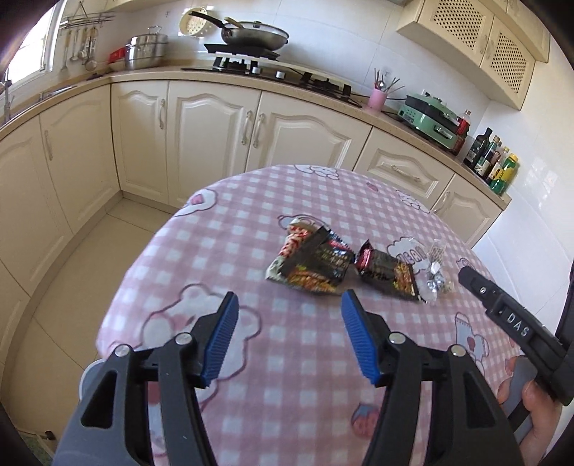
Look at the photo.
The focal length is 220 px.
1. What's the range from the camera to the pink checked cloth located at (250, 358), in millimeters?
137 millimeters
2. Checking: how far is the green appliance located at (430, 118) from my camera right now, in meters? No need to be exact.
0.70 meters
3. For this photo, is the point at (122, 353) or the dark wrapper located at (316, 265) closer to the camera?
the point at (122, 353)
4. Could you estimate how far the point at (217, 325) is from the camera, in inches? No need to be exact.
3 inches
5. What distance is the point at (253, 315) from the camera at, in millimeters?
162 millimeters
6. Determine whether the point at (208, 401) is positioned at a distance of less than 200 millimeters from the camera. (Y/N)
Y
